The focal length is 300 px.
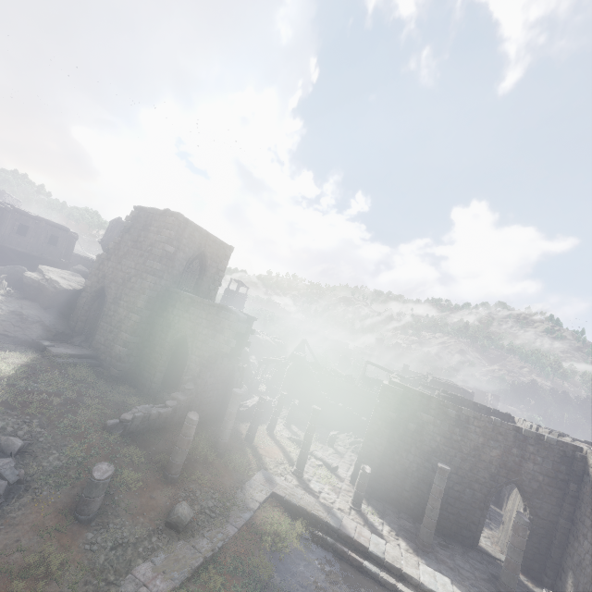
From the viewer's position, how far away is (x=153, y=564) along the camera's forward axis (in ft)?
28.2

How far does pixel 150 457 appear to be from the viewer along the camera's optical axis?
12367 mm

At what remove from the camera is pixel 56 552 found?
7711 millimetres

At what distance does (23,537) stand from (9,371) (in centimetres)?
779

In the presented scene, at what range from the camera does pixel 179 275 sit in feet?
63.8

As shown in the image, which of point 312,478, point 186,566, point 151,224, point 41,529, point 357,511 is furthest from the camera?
point 151,224

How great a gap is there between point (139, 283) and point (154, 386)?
6241mm

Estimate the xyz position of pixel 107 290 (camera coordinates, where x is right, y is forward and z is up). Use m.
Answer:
(-12.11, 19.05, 0.33)

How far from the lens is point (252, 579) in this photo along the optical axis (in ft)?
31.8

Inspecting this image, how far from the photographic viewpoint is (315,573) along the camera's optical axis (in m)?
10.9

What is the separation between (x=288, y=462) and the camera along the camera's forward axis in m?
18.0

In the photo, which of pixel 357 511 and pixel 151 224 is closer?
pixel 357 511

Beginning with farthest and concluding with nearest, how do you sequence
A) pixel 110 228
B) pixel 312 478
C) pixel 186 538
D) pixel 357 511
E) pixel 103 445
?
pixel 110 228 > pixel 312 478 > pixel 357 511 > pixel 103 445 > pixel 186 538

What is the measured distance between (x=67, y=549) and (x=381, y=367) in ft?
116

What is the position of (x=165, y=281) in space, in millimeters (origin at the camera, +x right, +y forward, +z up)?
(-8201, 18547, 898)

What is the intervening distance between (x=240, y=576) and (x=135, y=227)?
19.0 metres

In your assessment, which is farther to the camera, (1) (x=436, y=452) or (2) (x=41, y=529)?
(1) (x=436, y=452)

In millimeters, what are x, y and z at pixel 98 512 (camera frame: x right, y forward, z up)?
(-6145, 9211, -6750)

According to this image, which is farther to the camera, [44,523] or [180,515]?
[180,515]

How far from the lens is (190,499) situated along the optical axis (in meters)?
11.5

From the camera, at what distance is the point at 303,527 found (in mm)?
12883

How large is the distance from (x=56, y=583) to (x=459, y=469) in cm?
1817

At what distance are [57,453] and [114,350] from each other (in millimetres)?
8053
